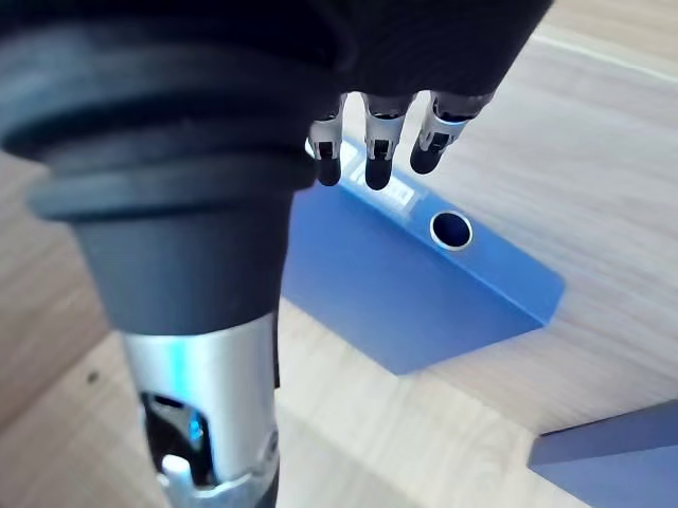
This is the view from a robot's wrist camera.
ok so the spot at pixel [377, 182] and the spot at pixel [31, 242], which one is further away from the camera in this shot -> The spot at pixel [31, 242].
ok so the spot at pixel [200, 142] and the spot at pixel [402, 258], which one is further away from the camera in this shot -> The spot at pixel [402, 258].
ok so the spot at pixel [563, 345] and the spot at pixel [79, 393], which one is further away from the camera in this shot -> The spot at pixel [79, 393].
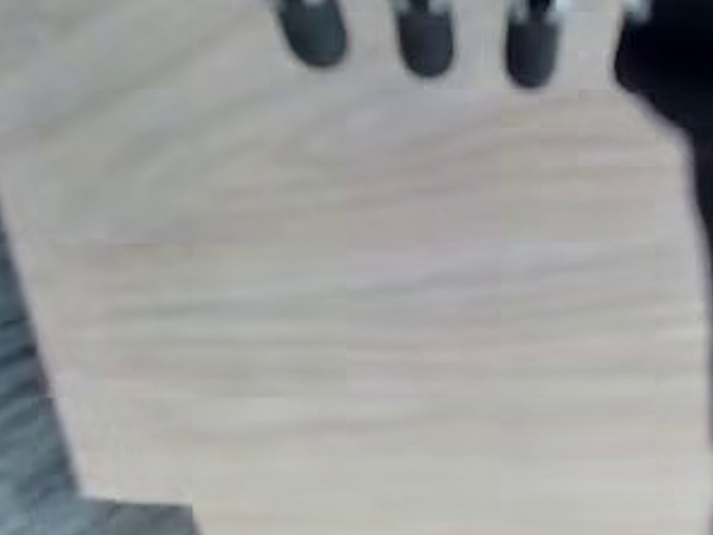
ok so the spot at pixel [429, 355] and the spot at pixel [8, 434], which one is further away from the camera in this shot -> The spot at pixel [8, 434].
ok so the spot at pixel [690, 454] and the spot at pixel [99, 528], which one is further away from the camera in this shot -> The spot at pixel [99, 528].
